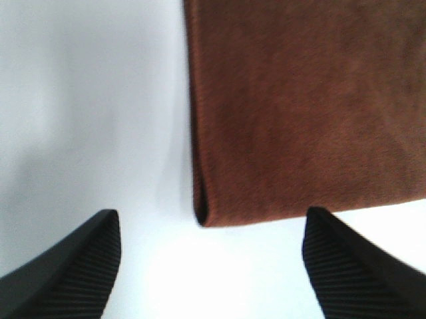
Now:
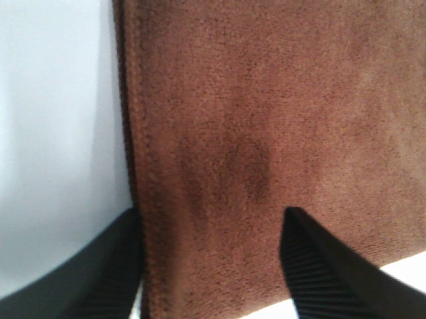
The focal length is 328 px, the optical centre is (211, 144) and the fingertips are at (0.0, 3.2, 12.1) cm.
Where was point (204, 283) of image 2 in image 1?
[240, 193]
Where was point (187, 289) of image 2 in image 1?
[230, 194]
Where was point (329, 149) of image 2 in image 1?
[328, 115]
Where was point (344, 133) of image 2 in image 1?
[339, 104]
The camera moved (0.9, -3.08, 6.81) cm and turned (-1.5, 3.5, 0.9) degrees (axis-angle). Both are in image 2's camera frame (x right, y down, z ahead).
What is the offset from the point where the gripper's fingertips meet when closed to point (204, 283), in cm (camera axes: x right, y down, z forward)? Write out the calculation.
In image 1: (240, 193)
Lens distortion: small
With the camera's turn undone = (240, 193) rotated by (1.5, -3.5, -0.9) degrees = (221, 184)
Parallax in y = 184 - 283 = -99 px
Pixels from centre = 184 - 144 = 40 px
Depth = (focal length · move down - pixels from centre · move ahead) / parallax = (328 · (-3.08) - 40 · 6.81) / (-99) = (-1010.24 - 272.4) / (-99) = -1282.64 / (-99) = 13.0 cm
Right of the camera = (x - centre x) · depth / focal length = (204 - 211) · 13.0 / 328 = -0.3 cm
Down from the camera = (y - centre y) · depth / focal length = (283 - 144) · 13.0 / 328 = 5.5 cm
Offset = (right, down, depth) - fingertips = (-0.3, 5.5, 13.0) - (0.0, 3.2, 12.1) = (-0.3, 2.3, 0.9) cm
Would closing now pinch that exact spot? no
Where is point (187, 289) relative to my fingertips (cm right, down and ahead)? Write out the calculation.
In image 1: (230, 194)
Lens distortion: small
With the camera's turn undone = (230, 194) rotated by (1.5, -3.5, -0.9) degrees = (211, 185)
Parallax in y = 185 - 289 = -104 px
Pixels from centre = 185 - 144 = 41 px
Depth = (focal length · move down - pixels from centre · move ahead) / parallax = (328 · (-3.08) - 41 · 6.81) / (-104) = (-1010.24 - 279.21) / (-104) = -1289.45 / (-104) = 12.4 cm
Right of the camera = (x - centre x) · depth / focal length = (187 - 211) · 12.4 / 328 = -0.9 cm
Down from the camera = (y - centre y) · depth / focal length = (289 - 144) · 12.4 / 328 = 5.5 cm
Offset = (right, down, depth) - fingertips = (-0.9, 5.5, 12.4) - (0.0, 3.2, 12.1) = (-0.9, 2.3, 0.3) cm
Would closing now pinch that exact spot? no
